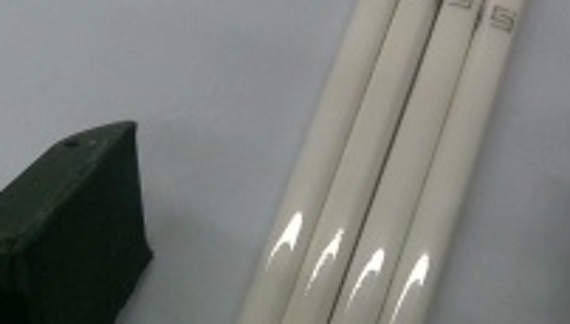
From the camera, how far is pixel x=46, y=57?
4.8in
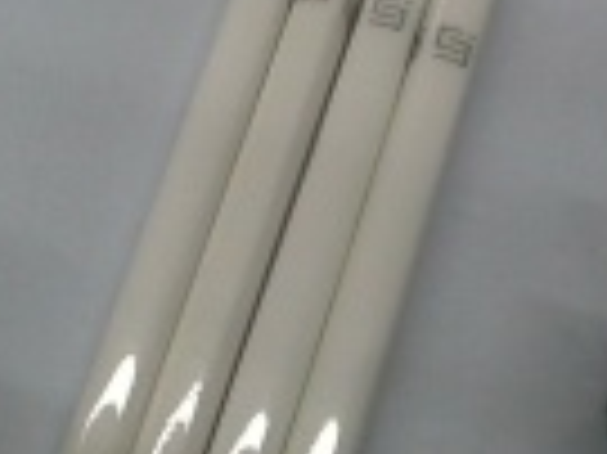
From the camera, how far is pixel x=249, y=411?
3.9in
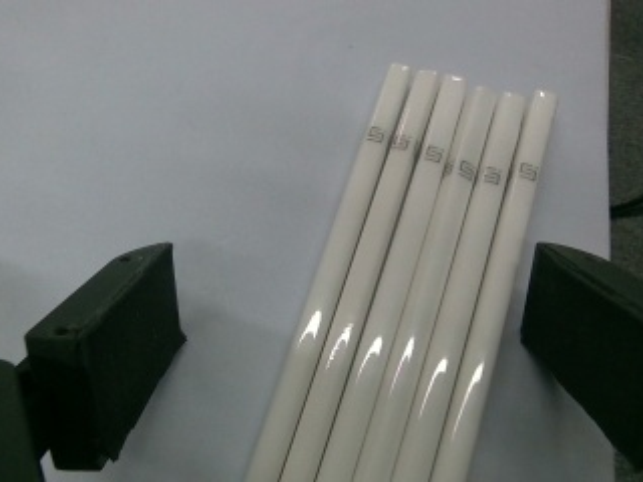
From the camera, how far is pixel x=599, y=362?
2.7in
